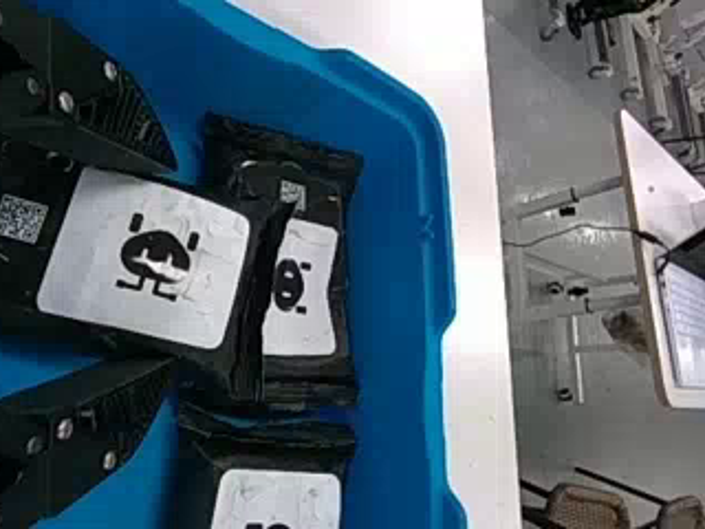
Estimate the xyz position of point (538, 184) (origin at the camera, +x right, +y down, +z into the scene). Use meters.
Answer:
(0.879, -0.381, 2.293)

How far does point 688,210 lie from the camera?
1194mm

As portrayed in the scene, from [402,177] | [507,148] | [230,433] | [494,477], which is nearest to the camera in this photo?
[230,433]

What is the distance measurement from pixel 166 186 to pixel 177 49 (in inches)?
2.26

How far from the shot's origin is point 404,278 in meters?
0.250

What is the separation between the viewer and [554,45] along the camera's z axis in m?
2.718

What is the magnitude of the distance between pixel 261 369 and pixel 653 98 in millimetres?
4476

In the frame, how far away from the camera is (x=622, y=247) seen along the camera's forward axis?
2946 mm

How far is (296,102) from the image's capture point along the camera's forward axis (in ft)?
0.768

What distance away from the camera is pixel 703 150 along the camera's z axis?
14.716 ft

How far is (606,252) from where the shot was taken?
2766 mm

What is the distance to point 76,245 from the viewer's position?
17.1 cm

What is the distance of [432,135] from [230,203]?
116 millimetres

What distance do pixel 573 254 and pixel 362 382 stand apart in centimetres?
246.3

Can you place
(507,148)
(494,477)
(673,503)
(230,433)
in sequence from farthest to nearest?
(507,148) → (673,503) → (494,477) → (230,433)

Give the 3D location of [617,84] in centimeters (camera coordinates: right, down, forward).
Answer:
(186.8, -126.7, 341.2)

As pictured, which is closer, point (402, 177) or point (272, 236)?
point (272, 236)

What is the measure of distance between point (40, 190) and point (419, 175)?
0.174m

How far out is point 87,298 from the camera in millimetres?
171

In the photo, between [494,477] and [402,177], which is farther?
[494,477]

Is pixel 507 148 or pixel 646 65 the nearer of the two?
pixel 507 148

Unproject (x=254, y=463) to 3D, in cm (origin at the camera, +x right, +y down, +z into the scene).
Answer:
(-4.1, 8.3, 19.7)

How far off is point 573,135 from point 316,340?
112.55 inches
